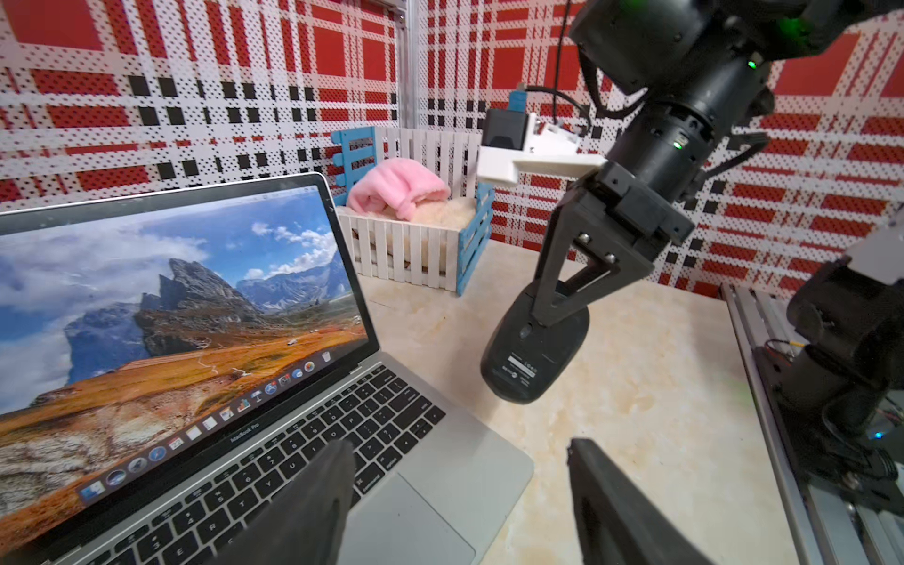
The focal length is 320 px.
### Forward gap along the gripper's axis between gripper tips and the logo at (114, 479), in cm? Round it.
8 cm

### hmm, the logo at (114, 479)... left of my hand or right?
Left

